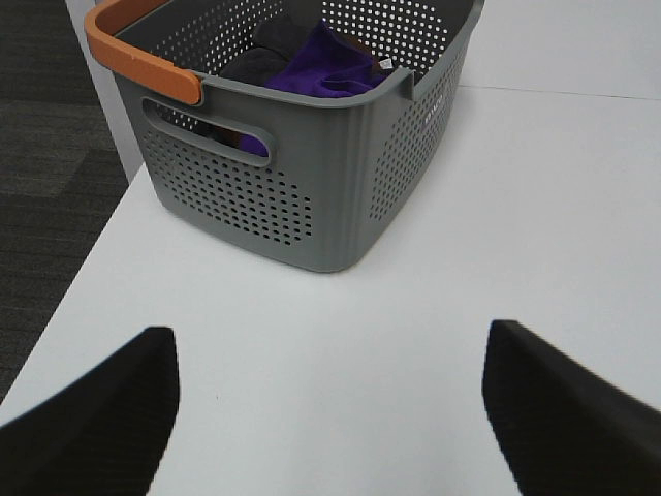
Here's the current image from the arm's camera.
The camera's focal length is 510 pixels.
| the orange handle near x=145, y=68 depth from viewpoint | 36 cm |
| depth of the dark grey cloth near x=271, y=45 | 59 cm |
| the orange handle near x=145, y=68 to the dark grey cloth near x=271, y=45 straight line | 26 cm |
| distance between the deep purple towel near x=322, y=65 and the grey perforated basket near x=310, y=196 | 23 cm |
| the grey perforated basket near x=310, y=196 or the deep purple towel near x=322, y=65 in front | The grey perforated basket |
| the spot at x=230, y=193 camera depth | 42 cm |
